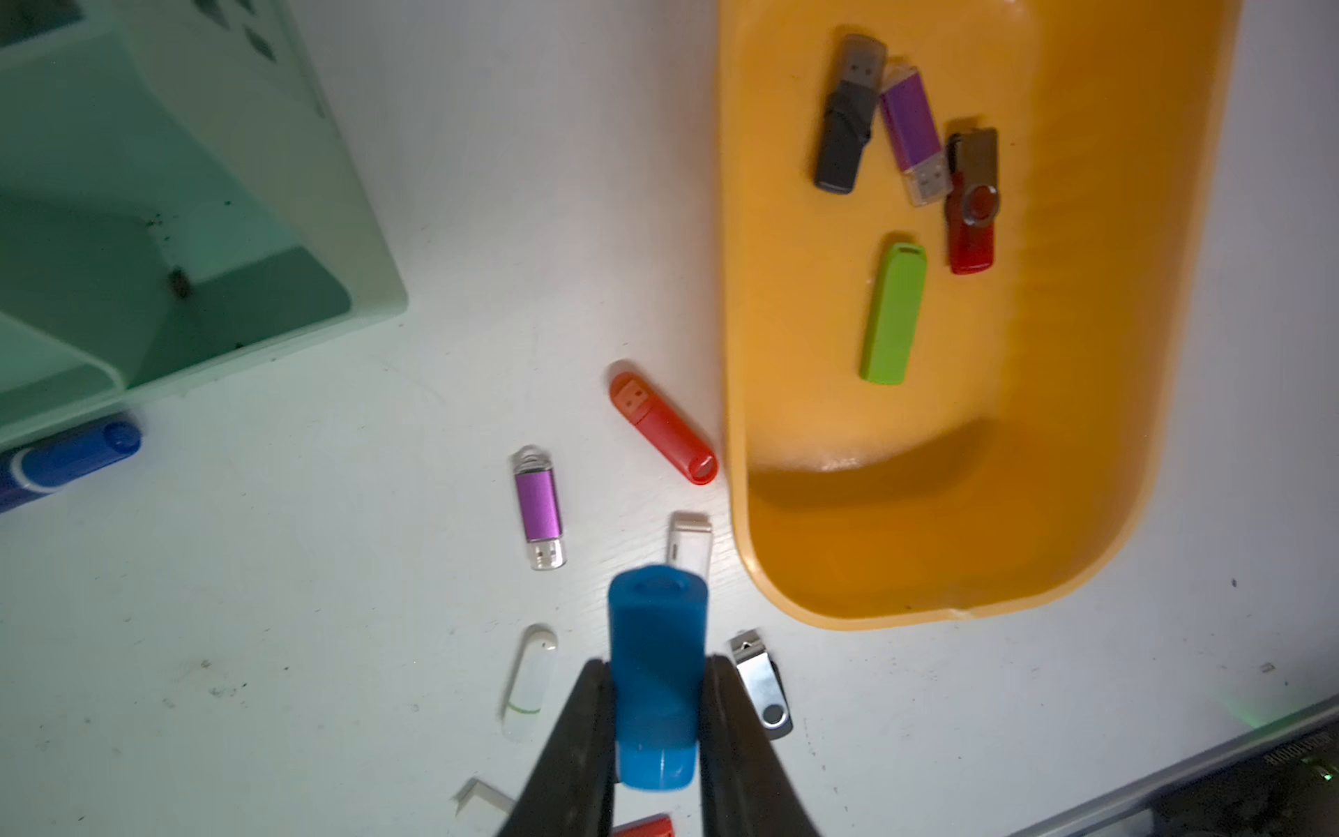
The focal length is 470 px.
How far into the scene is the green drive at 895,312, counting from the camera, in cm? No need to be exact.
21 cm, roughly.

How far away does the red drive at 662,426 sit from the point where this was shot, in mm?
I'd say 212 mm.

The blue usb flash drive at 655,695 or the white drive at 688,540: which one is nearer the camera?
The blue usb flash drive is closest.

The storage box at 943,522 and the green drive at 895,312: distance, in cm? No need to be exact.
Around 10 cm.

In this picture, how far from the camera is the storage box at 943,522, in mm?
235 mm or so.

